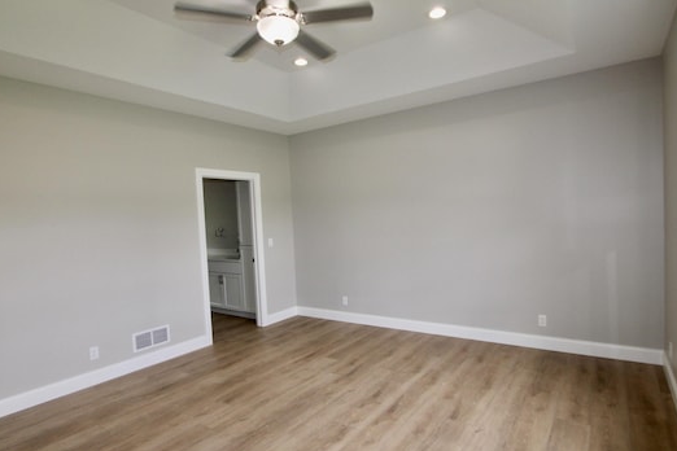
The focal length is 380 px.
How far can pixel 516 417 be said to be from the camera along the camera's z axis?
8.57 ft

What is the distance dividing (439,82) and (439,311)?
2.57 metres

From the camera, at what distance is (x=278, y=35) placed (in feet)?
8.24

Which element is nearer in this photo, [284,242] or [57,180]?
[57,180]

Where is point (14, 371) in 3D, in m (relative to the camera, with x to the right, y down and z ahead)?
(-2.64, 1.20, 3.13)

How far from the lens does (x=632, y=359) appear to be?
11.1 feet

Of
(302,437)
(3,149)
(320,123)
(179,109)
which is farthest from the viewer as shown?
(320,123)

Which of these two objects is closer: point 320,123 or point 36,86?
point 36,86

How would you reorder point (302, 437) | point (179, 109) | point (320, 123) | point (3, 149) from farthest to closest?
point (320, 123) → point (179, 109) → point (3, 149) → point (302, 437)

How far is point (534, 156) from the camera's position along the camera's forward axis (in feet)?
12.7

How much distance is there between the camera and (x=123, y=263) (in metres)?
3.87

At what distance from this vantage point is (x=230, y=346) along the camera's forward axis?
4.52 m

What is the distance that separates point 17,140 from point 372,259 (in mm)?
3769

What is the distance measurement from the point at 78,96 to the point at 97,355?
2.42 m

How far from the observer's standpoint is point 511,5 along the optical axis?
9.53 ft

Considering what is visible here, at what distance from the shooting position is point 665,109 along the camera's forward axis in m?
3.05

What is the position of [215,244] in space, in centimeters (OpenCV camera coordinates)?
(-211, 34, 663)

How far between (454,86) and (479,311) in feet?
7.99

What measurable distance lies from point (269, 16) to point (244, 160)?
2.86 m

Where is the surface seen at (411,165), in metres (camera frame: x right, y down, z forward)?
(0.90, -0.73, 4.67)

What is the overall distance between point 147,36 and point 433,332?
4.24 m

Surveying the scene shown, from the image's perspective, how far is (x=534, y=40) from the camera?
10.7 feet

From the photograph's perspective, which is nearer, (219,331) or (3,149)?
(3,149)
